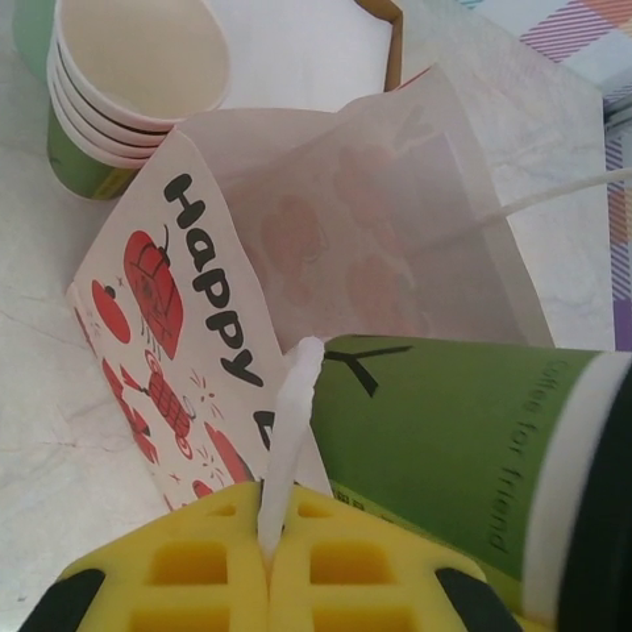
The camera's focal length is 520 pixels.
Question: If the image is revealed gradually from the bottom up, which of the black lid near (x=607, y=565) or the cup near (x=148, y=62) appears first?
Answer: the black lid

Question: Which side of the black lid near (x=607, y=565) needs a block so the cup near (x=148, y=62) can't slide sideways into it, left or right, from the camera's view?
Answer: left

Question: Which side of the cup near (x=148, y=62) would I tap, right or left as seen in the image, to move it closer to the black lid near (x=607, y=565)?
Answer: left

